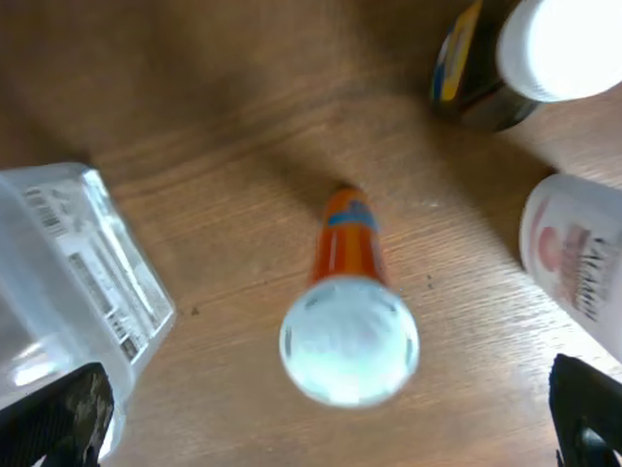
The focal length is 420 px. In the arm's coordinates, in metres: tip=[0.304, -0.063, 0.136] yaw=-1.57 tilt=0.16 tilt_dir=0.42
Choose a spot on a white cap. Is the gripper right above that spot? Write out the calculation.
White cap: pixel (570, 47)
Where the gripper would land: (315, 363)
Gap right in the image ≈ 0.062 m
Gap up in the image ≈ 0.075 m
Image right, in the arm's axes = (cos(yaw), sin(yaw)) = (cos(-1.57), sin(-1.57)) = (0.001, -1.000)
Image up, in the arm's axes = (-sin(yaw), cos(yaw)) = (1.000, 0.001)
Move = gap right × image right + gap up × image up = 0.062 × (0.001, -1.000) + 0.075 × (1.000, 0.001) = (0.075, -0.062) m
New position = tip + move = (0.304, -0.063) + (0.075, -0.062) = (0.379, -0.125) m
Distance to move = √(0.075² + (-0.062)²) = 0.097 m
Lined up (within 0.02 m)? 0.097 ≥ 0.02, so no
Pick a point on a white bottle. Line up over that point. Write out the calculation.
White bottle: pixel (610, 280)
Where the gripper would land: (315, 363)
Gap right in the image ≈ 0.101 m
Gap up in the image ≈ 0.003 m
Image right, in the arm's axes = (cos(yaw), sin(yaw)) = (cos(-1.57), sin(-1.57)) = (0.001, -1.000)
Image up, in the arm's axes = (-sin(yaw), cos(yaw)) = (1.000, 0.001)
Move = gap right × image right + gap up × image up = 0.101 × (0.001, -1.000) + 0.003 × (1.000, 0.001) = (0.003, -0.101) m
New position = tip + move = (0.304, -0.063) + (0.003, -0.101) = (0.307, -0.164) m
Distance to move = √(0.003² + (-0.101)²) = 0.101 m
Lined up before the move (within 0.02 m)? 0.101 ≥ 0.02, so no
